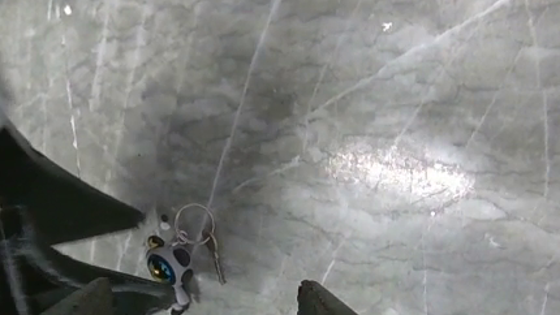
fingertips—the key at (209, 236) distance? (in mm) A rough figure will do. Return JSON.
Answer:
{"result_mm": 140}
